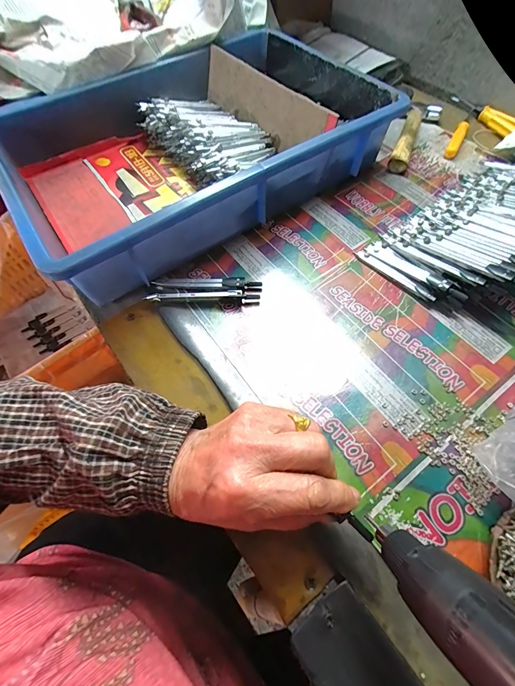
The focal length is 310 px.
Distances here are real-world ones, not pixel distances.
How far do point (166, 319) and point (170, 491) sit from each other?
169 millimetres

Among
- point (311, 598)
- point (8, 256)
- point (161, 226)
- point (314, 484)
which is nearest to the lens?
point (314, 484)

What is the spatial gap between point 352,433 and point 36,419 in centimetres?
24.2

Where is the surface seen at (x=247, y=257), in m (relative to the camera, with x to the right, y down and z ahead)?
(-0.011, -0.096, 0.356)

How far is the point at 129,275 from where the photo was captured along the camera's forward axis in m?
0.306

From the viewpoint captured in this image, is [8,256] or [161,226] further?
[8,256]

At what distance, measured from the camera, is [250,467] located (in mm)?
170

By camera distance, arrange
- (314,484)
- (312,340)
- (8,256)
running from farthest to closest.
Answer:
1. (8,256)
2. (312,340)
3. (314,484)

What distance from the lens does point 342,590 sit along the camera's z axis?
0.203 m

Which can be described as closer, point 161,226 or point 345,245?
point 161,226

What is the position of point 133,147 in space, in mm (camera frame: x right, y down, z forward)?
(-178, -281, 452)

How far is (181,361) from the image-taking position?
0.296 m

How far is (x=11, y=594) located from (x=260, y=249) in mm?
360

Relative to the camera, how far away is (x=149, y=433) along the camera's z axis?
217 mm

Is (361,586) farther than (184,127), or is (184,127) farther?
(184,127)

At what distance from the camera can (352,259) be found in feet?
1.155

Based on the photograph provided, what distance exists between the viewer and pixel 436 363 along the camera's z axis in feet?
0.945

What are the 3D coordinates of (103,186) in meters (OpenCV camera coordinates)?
(-0.203, -0.206, 0.415)

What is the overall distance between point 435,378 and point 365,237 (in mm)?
179

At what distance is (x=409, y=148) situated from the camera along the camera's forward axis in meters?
0.416

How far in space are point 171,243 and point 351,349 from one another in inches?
7.89

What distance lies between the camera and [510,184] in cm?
36.7

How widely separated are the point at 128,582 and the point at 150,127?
21.28 inches
